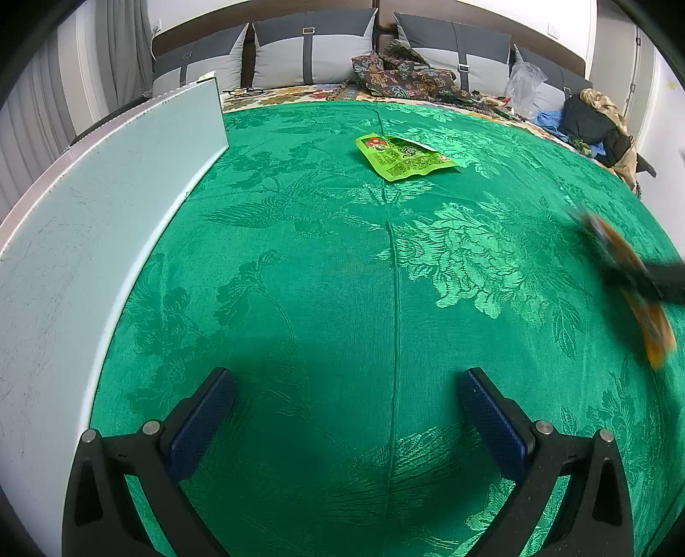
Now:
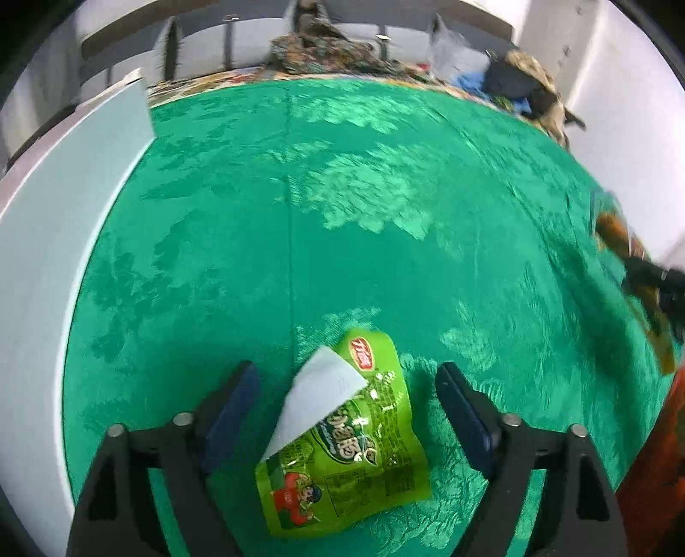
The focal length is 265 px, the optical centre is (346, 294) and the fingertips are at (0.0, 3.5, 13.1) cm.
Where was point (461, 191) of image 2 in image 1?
[570, 262]
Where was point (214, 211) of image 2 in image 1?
[296, 255]
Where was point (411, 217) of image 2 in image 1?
[527, 298]
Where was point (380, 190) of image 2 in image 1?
[495, 258]
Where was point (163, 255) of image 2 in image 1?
[228, 302]
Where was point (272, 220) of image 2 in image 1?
[371, 281]
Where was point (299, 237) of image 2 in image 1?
[407, 311]
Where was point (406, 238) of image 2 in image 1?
[523, 325]
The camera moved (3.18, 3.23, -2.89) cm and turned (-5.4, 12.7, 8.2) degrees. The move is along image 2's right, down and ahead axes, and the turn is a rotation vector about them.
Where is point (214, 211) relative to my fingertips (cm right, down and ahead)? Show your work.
Match in image 1: (296, 255)
Lens distortion: too large to triangulate
Estimated depth ≈ 17.6 cm
Right of the camera ≈ -10.1 cm
Down from the camera ≈ -6.4 cm
Offset = (right, down, depth) − fingertips = (-10.1, -6.4, 17.6) − (0.0, 3.5, 13.1) = (-10.1, -9.9, 4.5) cm
Is that point where the fingertips would close? no
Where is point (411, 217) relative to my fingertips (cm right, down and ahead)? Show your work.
Match in image 1: (527, 298)
Lens distortion: too large to triangulate
Estimated depth ≈ 19.0 cm
Right of the camera ≈ 4.9 cm
Down from the camera ≈ -5.8 cm
Offset = (right, down, depth) − fingertips = (4.9, -5.8, 19.0) − (0.0, 3.5, 13.1) = (4.9, -9.3, 5.9) cm
Is that point where the fingertips would close? no
